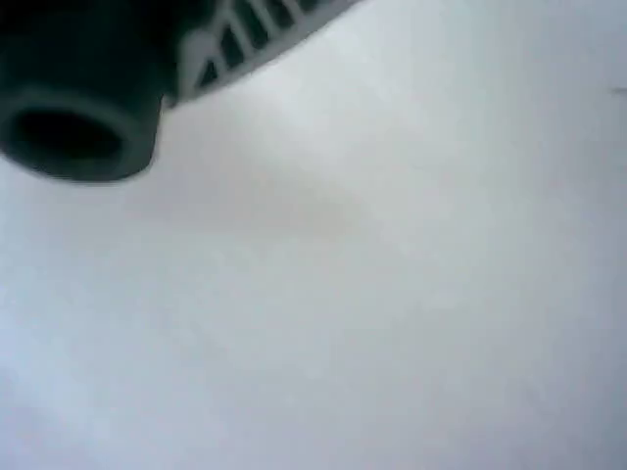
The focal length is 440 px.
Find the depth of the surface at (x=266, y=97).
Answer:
It's about 135 mm away.
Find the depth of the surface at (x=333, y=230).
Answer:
It's about 157 mm away.
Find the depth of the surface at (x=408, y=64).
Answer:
It's about 128 mm away.
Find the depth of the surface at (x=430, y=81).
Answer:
It's about 130 mm away.
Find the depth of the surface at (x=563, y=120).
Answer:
It's about 134 mm away.
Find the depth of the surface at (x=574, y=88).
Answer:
It's about 129 mm away.
